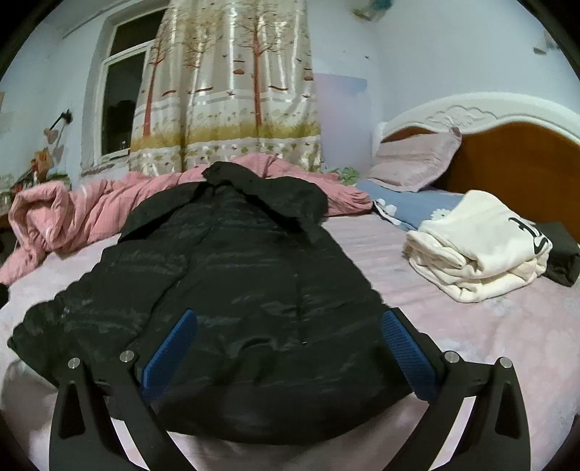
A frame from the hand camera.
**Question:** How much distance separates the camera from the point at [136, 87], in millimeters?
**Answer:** 1113 mm

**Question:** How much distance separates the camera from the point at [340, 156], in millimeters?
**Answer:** 1404 mm

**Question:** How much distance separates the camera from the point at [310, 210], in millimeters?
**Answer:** 559 mm

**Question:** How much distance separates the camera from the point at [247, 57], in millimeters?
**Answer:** 975 mm

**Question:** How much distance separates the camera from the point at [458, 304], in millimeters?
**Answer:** 235 mm

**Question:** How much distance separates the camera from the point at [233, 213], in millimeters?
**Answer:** 554 mm

